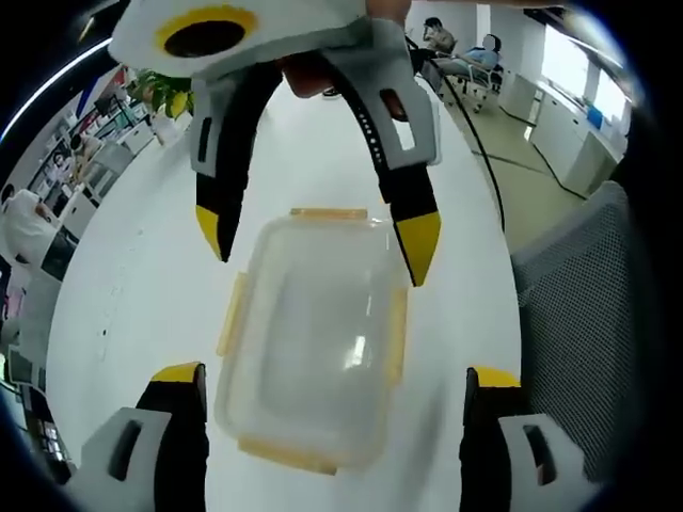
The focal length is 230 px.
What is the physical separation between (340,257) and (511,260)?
0.685ft

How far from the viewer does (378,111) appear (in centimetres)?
7.3

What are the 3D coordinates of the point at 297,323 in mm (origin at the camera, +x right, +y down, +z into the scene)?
(-39, 57, 207)

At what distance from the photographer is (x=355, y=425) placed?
0.156 m

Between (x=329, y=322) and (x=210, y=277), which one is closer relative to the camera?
(x=329, y=322)

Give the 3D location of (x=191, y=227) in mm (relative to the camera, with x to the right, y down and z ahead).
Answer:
(-227, -55, 293)

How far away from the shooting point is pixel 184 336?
0.209 meters

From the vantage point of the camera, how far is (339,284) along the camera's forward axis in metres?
0.222

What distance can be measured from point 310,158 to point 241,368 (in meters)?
0.312

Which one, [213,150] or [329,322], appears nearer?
[213,150]

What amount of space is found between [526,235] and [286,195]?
5.382 ft

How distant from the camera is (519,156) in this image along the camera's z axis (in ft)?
5.265

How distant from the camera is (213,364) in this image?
0.192 metres

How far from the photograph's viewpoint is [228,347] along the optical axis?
199 mm

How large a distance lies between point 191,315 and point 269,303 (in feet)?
0.346

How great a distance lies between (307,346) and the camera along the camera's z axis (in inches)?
7.69

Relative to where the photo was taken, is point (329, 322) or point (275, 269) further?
point (275, 269)

